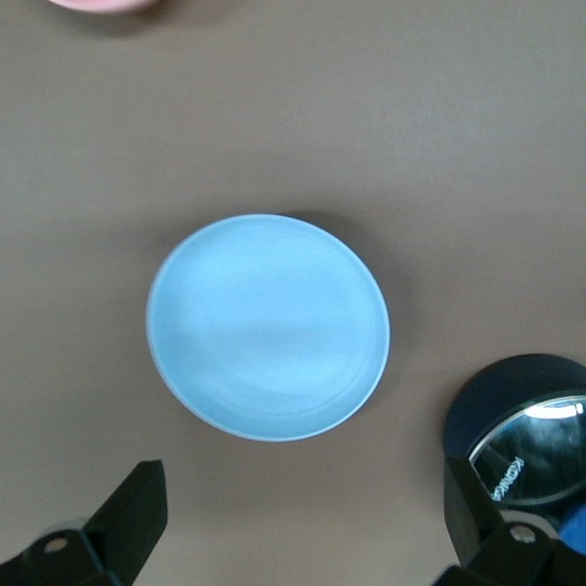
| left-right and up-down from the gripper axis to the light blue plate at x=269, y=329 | Left 0.046 m, then up 0.001 m. |
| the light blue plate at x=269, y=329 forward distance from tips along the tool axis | 0.253 m. |
